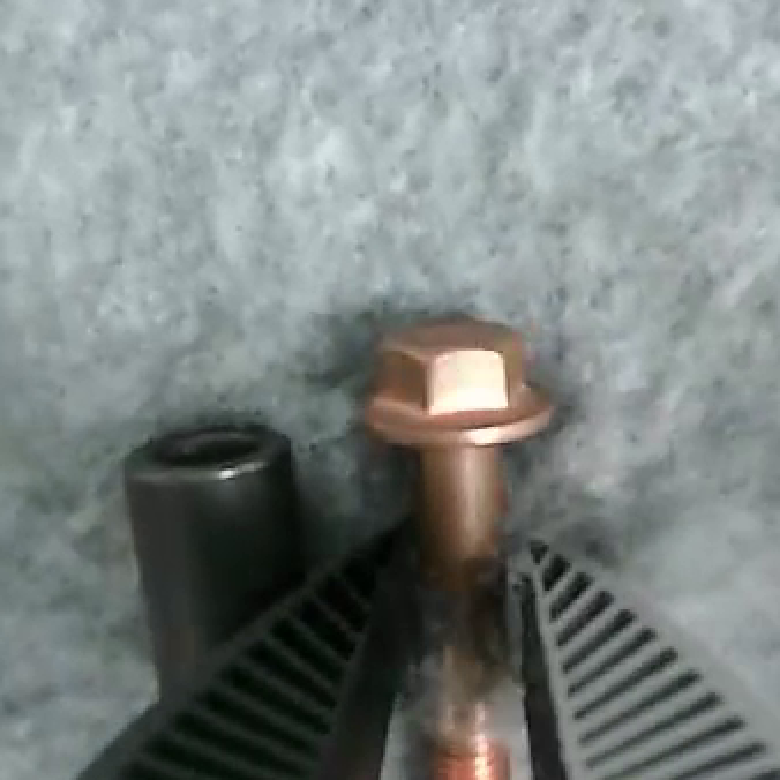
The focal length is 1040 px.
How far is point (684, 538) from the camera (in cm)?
11.7
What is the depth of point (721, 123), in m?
0.104
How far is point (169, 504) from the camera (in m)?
0.103
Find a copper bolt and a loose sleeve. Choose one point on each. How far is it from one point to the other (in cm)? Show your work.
Copper bolt: at (455, 400), depth ≈ 9.7 cm
Loose sleeve: at (215, 529), depth ≈ 10.4 cm
Gap across the image ≈ 2.8 cm
Depth gap = 10.4 - 9.7 = 0.7 cm
Distance = √(gap across the image² + depth gap²) = √(2.8² + 0.7²) = 2.9 cm
